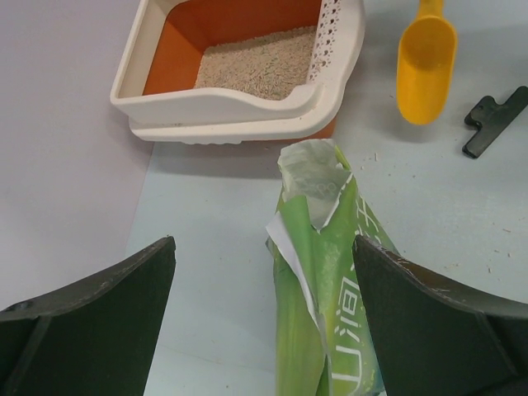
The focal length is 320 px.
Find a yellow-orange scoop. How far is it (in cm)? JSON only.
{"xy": [427, 43], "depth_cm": 35.3}
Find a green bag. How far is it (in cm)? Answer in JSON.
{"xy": [308, 251], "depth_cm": 17.8}
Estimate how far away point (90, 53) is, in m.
0.553
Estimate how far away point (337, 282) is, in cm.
24.4
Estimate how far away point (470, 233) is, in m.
0.384
